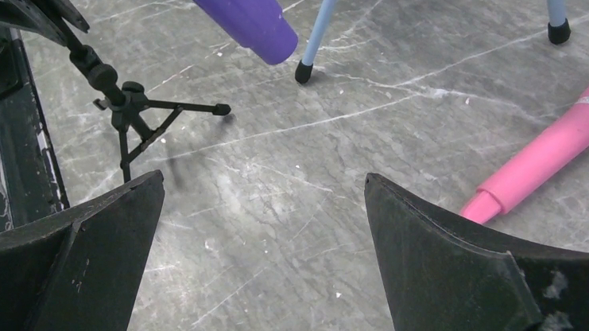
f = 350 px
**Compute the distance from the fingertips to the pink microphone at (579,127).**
The gap from the gripper tips to the pink microphone is around 33.0 centimeters.

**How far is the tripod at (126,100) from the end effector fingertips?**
Measured at the fingertips, my distance to the tripod at (126,100) is 22.7 centimeters.

